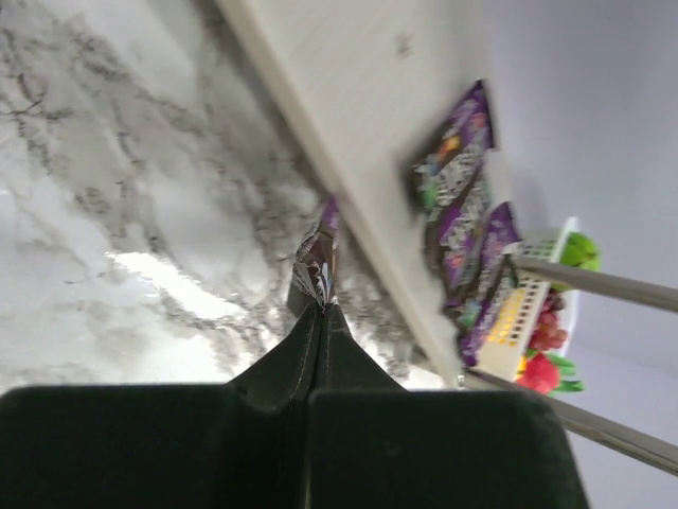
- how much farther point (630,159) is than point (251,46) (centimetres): 31.1
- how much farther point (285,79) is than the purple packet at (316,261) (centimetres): 3.3
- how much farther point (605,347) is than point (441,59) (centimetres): 64.7
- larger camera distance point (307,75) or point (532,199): point (532,199)
